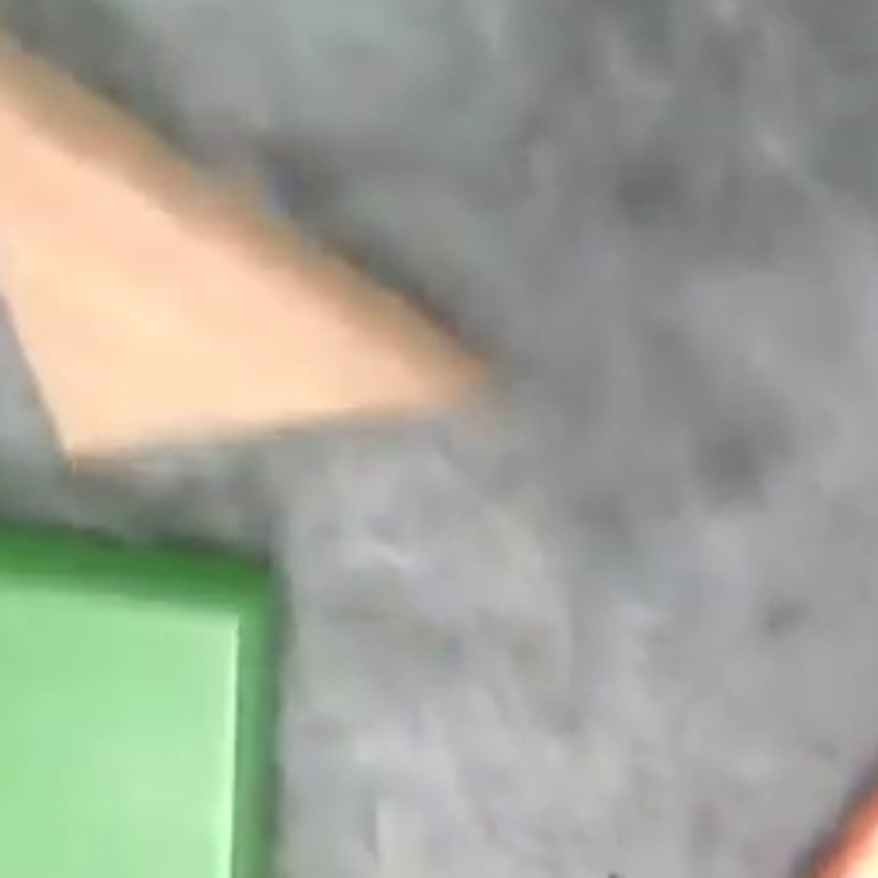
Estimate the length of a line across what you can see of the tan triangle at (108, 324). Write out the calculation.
Real size ≈ 2.3 cm
Endpoints: (52, 409), (208, 176)
Size in the image = sqrt((208 - 52)^2 + (409 - 176)^2) = 280 px
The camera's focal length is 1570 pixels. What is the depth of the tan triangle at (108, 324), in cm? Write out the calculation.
Distance = focal length * real size / size in the image = 1570 * 2.3 / 280 = 12.9 cm
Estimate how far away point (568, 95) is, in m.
0.12
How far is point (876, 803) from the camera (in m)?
0.15
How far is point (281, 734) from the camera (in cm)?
15.2
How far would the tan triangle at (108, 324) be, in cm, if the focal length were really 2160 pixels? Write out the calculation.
Distance = focal length * real size / size in the image = 2160 * 2.3 / 280 = 17.7 cm
